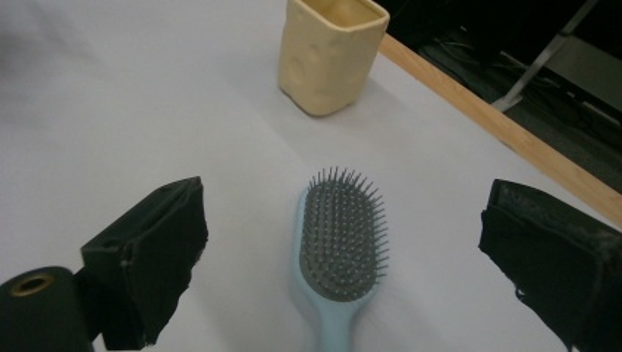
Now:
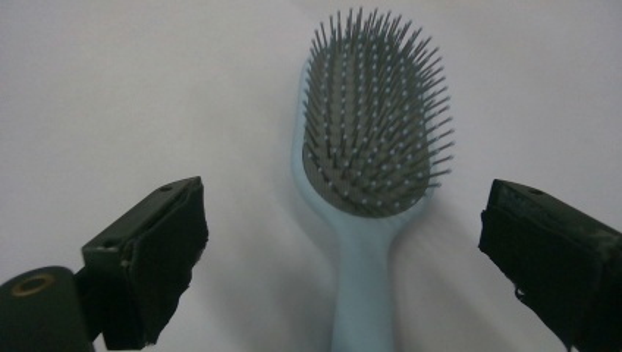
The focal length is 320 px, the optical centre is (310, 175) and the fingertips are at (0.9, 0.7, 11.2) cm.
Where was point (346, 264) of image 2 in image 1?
[324, 332]
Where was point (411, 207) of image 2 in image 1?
[364, 296]
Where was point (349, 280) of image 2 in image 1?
[326, 342]
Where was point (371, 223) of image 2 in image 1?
[341, 305]
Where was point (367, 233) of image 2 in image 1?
[338, 312]
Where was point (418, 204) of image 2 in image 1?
[368, 294]
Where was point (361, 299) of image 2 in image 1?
out of view
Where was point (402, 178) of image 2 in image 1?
[359, 277]
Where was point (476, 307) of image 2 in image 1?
out of view
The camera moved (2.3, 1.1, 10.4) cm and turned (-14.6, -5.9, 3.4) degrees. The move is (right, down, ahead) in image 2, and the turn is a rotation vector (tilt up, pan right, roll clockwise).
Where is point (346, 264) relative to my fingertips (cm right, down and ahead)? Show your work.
Match in image 1: (324, 332)
Lens distortion: small
With the camera's turn undone = (324, 332) rotated by (14.6, 5.9, -3.4) degrees = (361, 239)
Disparity in y = 239 - 264 = -25 px
Pixels from centre = 239 - 175 = 64 px
Depth = (focal length · move down - pixels from centre · move ahead) / disparity = (320 · 1.1 - 64 · 10.4) / (-25) = (352 - 665.6) / (-25) = -313.6 / (-25) = 12.5 cm
Right of the camera = (x - centre x) · depth / focal length = (346 - 310) · 12.5 / 320 = 1.4 cm
Down from the camera = (y - centre y) · depth / focal length = (264 - 175) · 12.5 / 320 = 3.5 cm
Offset = (right, down, depth) - fingertips = (1.4, 3.5, 12.5) - (0.9, 0.7, 11.2) = (0.5, 2.8, 1.3) cm
If I closed now, would that point be between the fingertips? no
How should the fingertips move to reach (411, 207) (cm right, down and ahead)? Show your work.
Match in image 1: (364, 296)
Lens distortion: small, but the point shifts too little to triangulate reliably
Estimated depth ≈ 14.4 cm
Right of the camera = (x - centre x) · depth / focal length = (411 - 310) · 14.4 / 320 = 4.5 cm
Down from the camera = (y - centre y) · depth / focal length = (207 - 175) · 14.4 / 320 = 1.4 cm
Offset = (right, down, depth) - fingertips = (4.5, 1.4, 14.4) - (0.9, 0.7, 11.2) = (3.6, 0.7, 3.2) cm
If I closed now, would that point be between the fingertips? no
